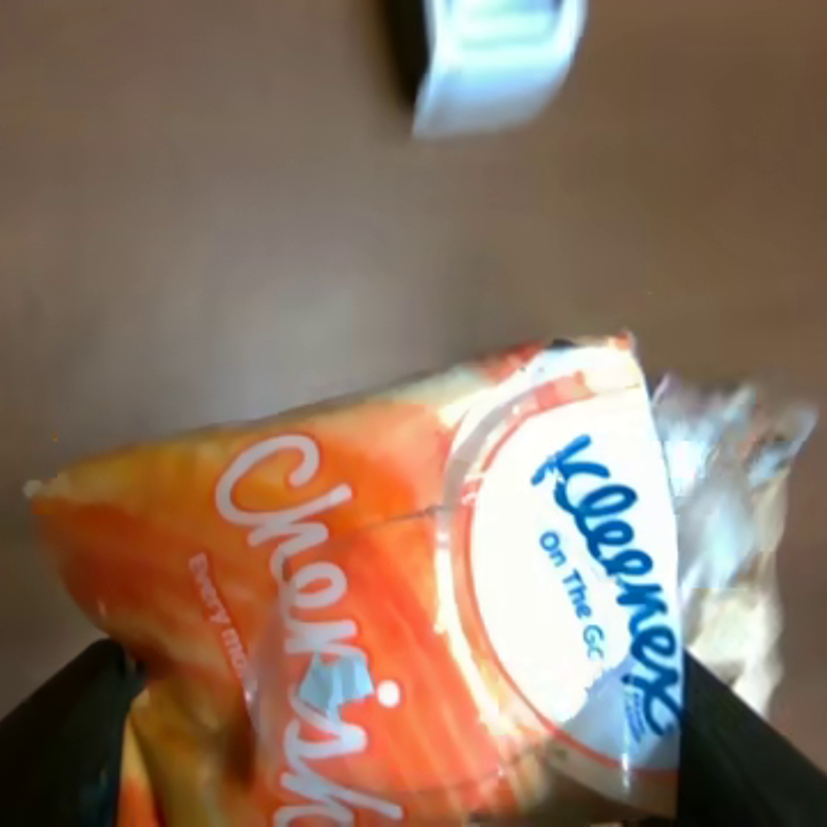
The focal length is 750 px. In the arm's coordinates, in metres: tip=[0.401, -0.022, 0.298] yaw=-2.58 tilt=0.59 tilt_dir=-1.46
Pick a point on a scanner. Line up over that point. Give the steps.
Scanner: pixel (497, 56)
Spot straight below the gripper: (346, 679)
Offset right in the image ≈ 0.148 m
Offset up in the image ≈ 0.240 m
Image right, in the arm's axes = (cos(yaw), sin(yaw)) = (cos(-2.58), sin(-2.58)) = (-0.846, -0.533)
Image up, in the arm's axes = (-sin(yaw), cos(yaw)) = (0.533, -0.846)
Move = offset right * image right + offset up * image up = 0.148 * (-0.846, -0.533) + 0.240 * (0.533, -0.846) = (0.003, -0.282) m
New position = tip + move = (0.401, -0.022) + (0.003, -0.282) = (0.404, -0.304) m
Distance to move = sqrt(0.003^2 + (-0.282)^2) = 0.282 m
Lined up already (within 0.02 m)? 0.282 >= 0.02, so no
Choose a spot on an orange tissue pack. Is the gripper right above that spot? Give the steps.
Orange tissue pack: pixel (419, 573)
Spot straight below the gripper: (346, 679)
Offset right in the image ≈ -0.001 m
Offset up in the image ≈ 0.017 m
Image right, in the arm's axes = (cos(yaw), sin(yaw)) = (cos(-2.58), sin(-2.58)) = (-0.846, -0.533)
Image up, in the arm's axes = (-sin(yaw), cos(yaw)) = (0.533, -0.846)
Move = offset right * image right + offset up * image up = -0.001 * (-0.846, -0.533) + 0.017 * (0.533, -0.846) = (0.010, -0.014) m
New position = tip + move = (0.401, -0.022) + (0.010, -0.014) = (0.411, -0.036) m
Distance to move = sqrt(0.010^2 + (-0.014)^2) = 0.017 m
Lined up (within 0.02 m)? 0.017 < 0.02, so yes
